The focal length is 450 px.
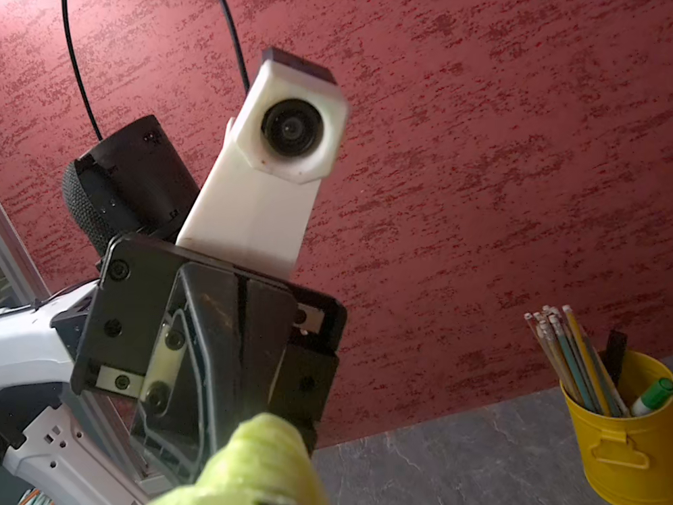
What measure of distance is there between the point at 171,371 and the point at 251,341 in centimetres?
3.9

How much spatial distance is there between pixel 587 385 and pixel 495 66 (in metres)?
0.344

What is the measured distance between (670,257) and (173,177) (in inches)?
27.07

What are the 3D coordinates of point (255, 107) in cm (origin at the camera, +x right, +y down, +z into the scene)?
(-2.7, -4.5, 14.7)

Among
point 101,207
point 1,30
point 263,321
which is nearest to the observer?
point 263,321

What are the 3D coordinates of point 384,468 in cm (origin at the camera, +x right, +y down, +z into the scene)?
(5.7, 27.4, 66.5)

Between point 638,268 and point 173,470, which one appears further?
point 638,268

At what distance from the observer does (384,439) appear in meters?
0.708

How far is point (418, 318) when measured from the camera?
2.334ft

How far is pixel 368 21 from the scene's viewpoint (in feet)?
1.837

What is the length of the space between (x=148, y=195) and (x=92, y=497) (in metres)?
0.337

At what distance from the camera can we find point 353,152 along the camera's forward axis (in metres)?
0.617

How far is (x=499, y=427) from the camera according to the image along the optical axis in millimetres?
667

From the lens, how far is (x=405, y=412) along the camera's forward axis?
771mm

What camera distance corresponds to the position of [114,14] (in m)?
0.535

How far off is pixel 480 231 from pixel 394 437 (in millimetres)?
300

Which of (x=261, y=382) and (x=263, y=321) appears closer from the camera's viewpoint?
(x=261, y=382)

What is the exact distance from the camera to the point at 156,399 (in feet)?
0.506

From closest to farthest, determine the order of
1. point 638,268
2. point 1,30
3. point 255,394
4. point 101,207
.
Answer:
1. point 255,394
2. point 101,207
3. point 1,30
4. point 638,268

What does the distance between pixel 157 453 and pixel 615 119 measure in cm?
65.1

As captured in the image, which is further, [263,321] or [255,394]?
[263,321]

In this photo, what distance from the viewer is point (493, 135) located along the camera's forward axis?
2.034 feet

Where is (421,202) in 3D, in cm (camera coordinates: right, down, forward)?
(10.7, -6.5, 64.7)
